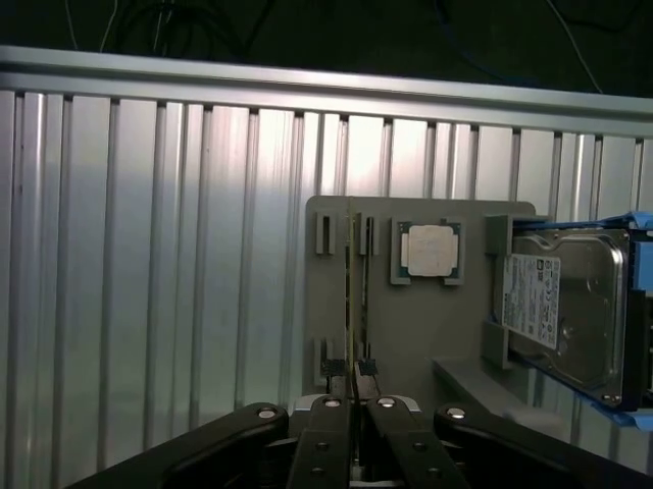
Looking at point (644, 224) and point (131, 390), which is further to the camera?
point (131, 390)

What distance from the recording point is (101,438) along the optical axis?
354 mm

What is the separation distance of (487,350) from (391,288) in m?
0.101

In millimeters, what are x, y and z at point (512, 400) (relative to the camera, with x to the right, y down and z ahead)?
(123, 99, 261)

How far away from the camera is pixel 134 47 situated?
1.153 meters

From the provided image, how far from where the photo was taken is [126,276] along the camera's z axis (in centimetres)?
35.0

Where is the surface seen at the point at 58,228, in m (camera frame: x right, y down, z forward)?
(-0.233, -0.018, 0.347)

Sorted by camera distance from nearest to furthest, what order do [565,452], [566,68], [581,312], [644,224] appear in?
[565,452]
[644,224]
[581,312]
[566,68]

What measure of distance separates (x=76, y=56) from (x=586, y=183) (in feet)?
1.545

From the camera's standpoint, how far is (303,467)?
0.252 ft

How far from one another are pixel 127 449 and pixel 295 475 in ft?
1.171

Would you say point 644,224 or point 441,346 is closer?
point 644,224

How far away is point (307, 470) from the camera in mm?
76

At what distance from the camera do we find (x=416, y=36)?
1187mm

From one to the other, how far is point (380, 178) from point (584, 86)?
4.075 ft

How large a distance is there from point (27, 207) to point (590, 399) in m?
0.450

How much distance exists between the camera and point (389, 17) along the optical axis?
117.8 cm

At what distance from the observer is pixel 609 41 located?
1.244 m

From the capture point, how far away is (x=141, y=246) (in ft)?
1.149

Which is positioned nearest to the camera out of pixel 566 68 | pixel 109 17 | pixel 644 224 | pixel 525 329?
pixel 644 224

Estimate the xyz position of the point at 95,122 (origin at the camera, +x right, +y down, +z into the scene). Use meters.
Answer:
(-0.200, -0.110, 0.346)

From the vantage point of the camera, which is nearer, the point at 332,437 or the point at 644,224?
the point at 332,437

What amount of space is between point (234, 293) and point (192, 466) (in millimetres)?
279
